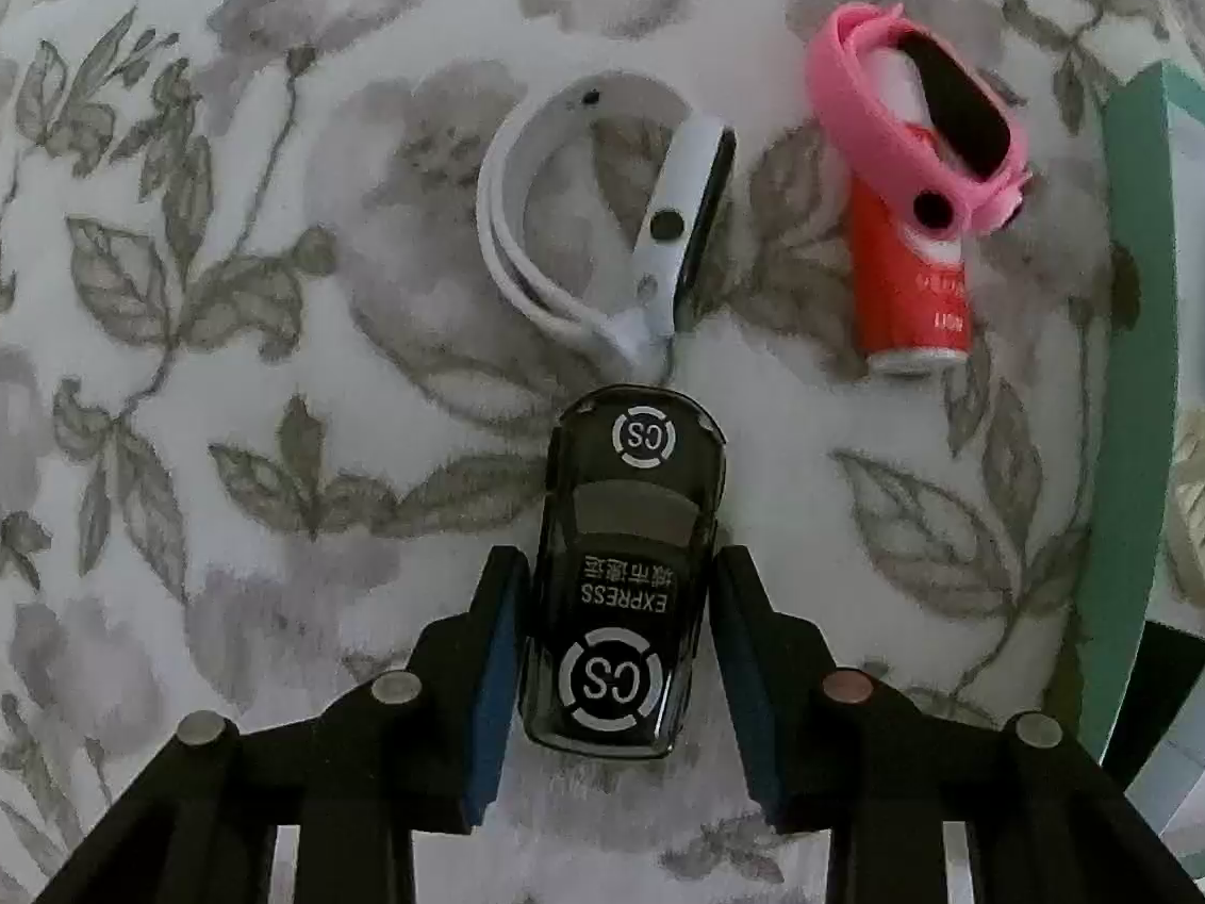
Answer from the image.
Set the gripper width for the black toy car: how wide is it in cm? Just the number.
=> 3.0
how far apart the pink watch at (955,178) and the black toy car at (612,621)
Use cm. Just the number.
=> 10.2
Find the distance between the black toy car and the camera. Use cm. Just the number.
=> 10.4
